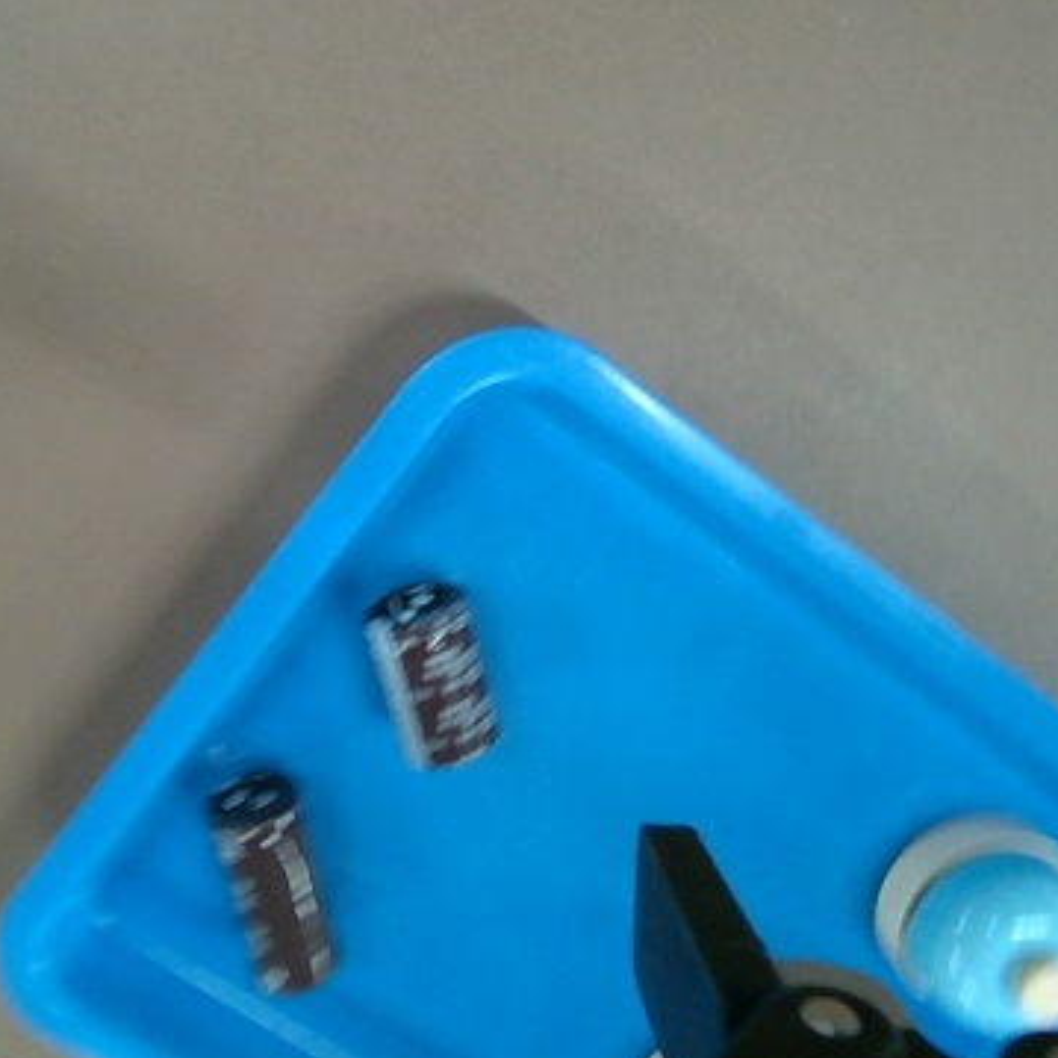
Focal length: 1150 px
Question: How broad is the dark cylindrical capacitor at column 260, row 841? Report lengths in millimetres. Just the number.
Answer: 23

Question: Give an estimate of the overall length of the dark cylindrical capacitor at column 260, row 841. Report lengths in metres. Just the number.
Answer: 0.066

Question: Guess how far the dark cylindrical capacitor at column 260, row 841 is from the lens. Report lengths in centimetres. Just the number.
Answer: 33.0

